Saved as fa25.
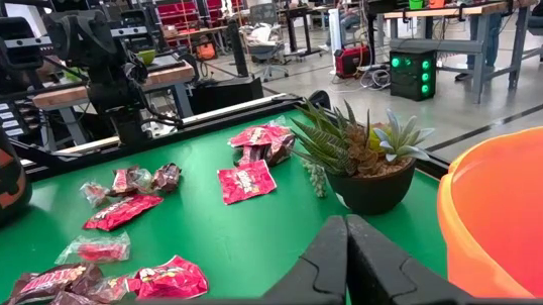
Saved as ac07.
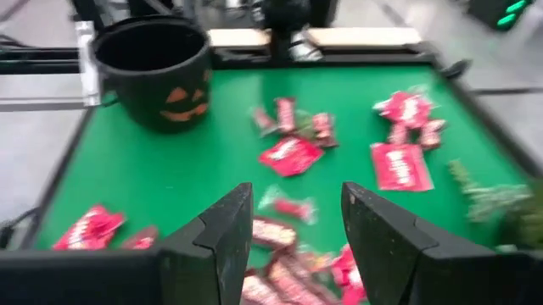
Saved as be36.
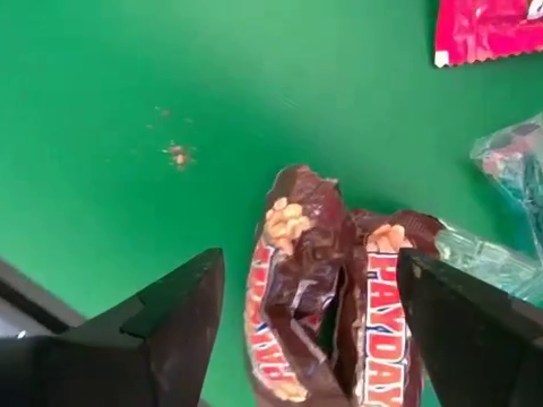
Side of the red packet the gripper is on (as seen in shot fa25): right
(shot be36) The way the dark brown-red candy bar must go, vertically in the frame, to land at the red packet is up.
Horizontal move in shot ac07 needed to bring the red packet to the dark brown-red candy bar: left.
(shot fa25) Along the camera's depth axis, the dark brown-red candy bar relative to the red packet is closer.
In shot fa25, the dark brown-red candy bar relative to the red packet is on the left.
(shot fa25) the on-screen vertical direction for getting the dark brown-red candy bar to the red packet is up
